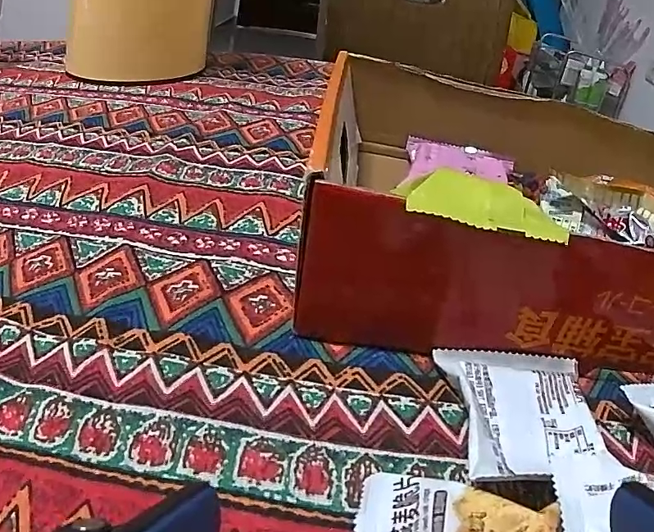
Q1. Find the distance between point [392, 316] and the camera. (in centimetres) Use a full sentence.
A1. Along the camera's viewing axis, point [392, 316] is 23.8 cm out.

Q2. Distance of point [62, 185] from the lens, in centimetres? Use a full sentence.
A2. Seen from the camera, point [62, 185] lies at a depth of 33.8 cm.

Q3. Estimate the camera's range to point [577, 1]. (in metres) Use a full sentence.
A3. In this image, the depth of point [577, 1] is roughly 2.522 m.

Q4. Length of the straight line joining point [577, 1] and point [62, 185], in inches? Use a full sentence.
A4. The real-world distance between point [577, 1] and point [62, 185] is approximately 110.8 in.

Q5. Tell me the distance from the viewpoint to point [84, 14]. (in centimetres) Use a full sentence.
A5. Along the camera's viewing axis, point [84, 14] is 49.2 cm out.

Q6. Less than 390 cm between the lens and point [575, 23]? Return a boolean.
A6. true

